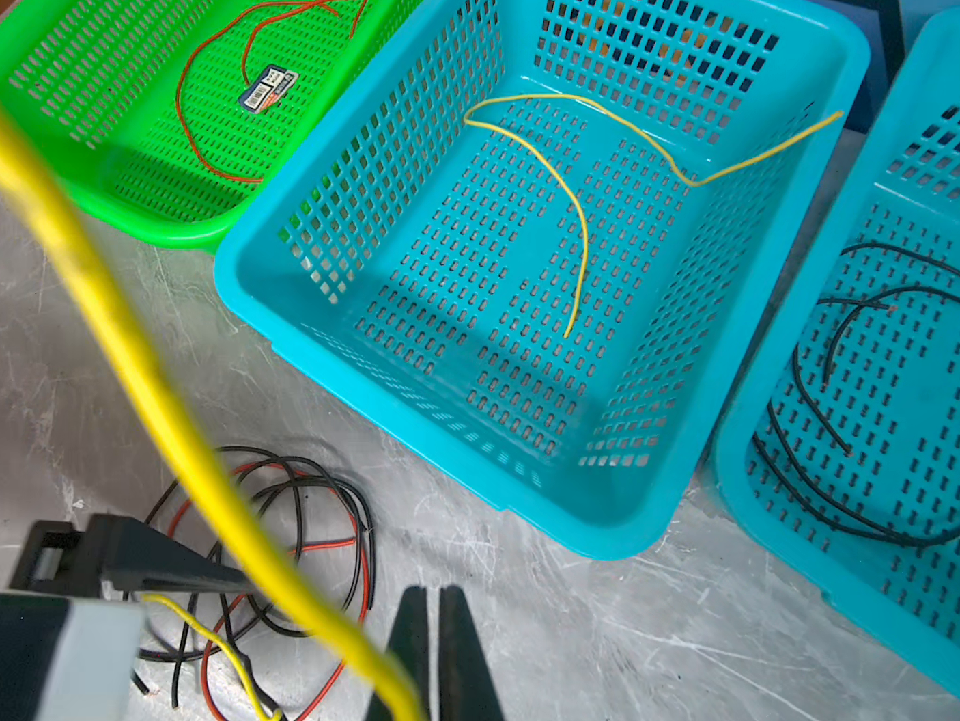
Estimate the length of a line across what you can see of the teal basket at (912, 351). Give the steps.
Physical span ≈ 31.6 cm
Opposite edges: (912, 52), (912, 663)
Span in pixels = 663 - 52 = 611 px
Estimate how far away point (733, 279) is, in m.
0.249
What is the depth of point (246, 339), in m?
0.359
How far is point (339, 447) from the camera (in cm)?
32.8
